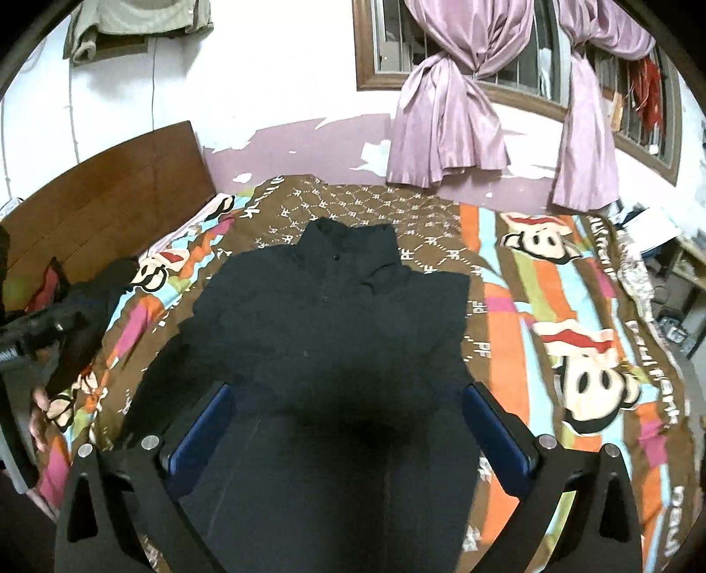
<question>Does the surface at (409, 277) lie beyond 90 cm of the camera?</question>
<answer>No</answer>
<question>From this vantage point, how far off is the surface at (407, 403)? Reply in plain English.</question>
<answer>From the viewpoint of this photo, the surface at (407, 403) is 33.9 cm away.</answer>
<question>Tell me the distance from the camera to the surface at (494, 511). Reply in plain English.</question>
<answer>The surface at (494, 511) is at a depth of 23.9 cm.</answer>
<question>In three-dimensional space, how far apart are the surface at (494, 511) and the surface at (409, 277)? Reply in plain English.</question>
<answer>The surface at (409, 277) lies at a distance from the surface at (494, 511) of about 41.6 cm.</answer>
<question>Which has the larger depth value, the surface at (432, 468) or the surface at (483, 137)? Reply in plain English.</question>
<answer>Between the surface at (432, 468) and the surface at (483, 137), the object deeper in the scene is the surface at (483, 137).</answer>
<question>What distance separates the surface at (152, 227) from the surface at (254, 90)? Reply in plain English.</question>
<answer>The Euclidean distance from the surface at (152, 227) to the surface at (254, 90) measures 78.5 cm.</answer>
